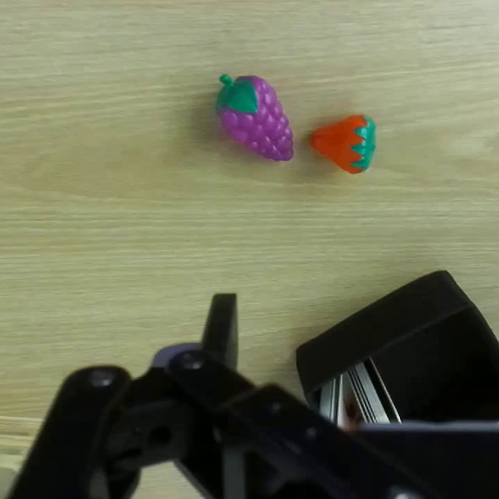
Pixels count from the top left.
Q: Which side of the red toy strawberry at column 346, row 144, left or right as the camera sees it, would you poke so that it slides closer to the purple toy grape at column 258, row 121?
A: right
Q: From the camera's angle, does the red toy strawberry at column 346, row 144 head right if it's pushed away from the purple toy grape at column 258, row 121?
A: yes
